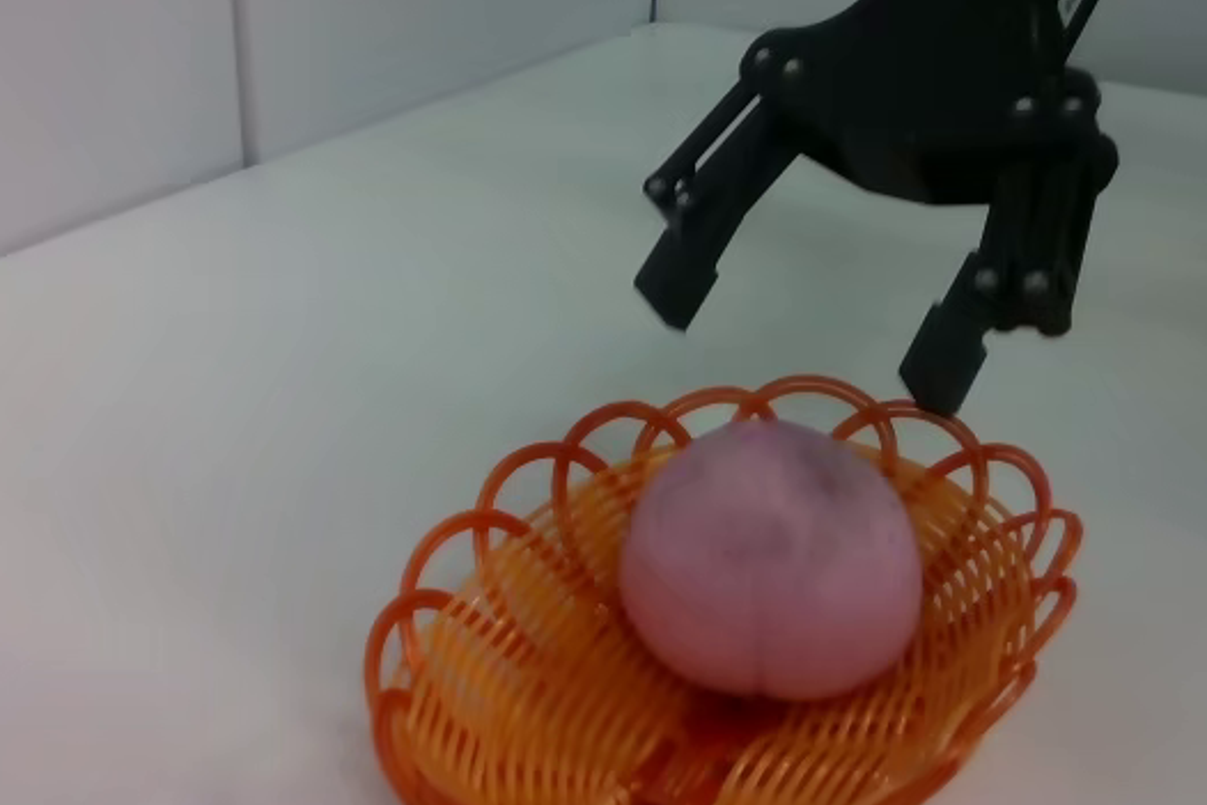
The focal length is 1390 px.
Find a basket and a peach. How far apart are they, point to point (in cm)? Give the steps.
Basket: at (499, 657), depth: about 27.9 cm
Peach: at (769, 551), depth: about 26.9 cm
Gap in the image plane: about 5.8 cm
Depth gap = 27.9 - 26.9 = 1.0 cm
Total distance = sqrt(gap in the image plane^2 + depth gap^2) = sqrt(5.8^2 + 1.0^2) = 5.9 cm
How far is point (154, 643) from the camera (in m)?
0.31
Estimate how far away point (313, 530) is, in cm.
35.2
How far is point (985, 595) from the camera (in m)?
0.30
